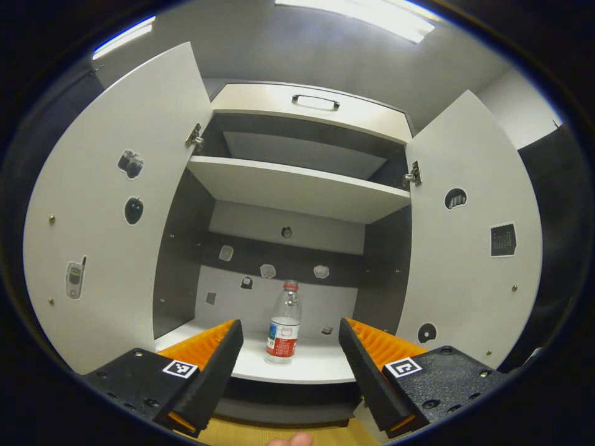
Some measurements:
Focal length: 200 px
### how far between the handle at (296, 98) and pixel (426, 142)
~31.1 cm.

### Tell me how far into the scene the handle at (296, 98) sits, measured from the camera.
~38.3 cm.

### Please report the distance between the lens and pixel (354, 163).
~54.1 cm.

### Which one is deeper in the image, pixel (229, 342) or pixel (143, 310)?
Pixel (143, 310).

